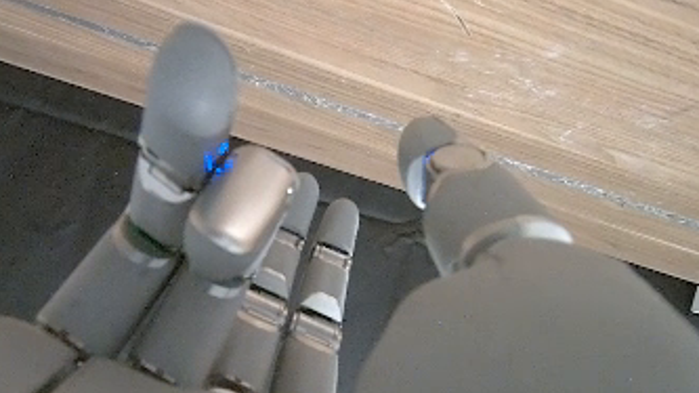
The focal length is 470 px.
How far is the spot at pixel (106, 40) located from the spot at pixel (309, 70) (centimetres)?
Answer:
The actual distance between the spot at pixel (106, 40) and the spot at pixel (309, 70) is close to 21.3 cm.
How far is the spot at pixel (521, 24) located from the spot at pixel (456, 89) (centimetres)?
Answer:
The actual distance between the spot at pixel (521, 24) and the spot at pixel (456, 89) is close to 9.6 cm.
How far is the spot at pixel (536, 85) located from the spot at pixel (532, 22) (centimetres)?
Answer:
The actual distance between the spot at pixel (536, 85) and the spot at pixel (532, 22) is close to 7.3 cm.
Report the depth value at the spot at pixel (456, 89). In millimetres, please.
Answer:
The spot at pixel (456, 89) is at a depth of 392 mm.
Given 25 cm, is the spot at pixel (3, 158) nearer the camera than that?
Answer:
no
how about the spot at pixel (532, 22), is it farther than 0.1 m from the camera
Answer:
yes
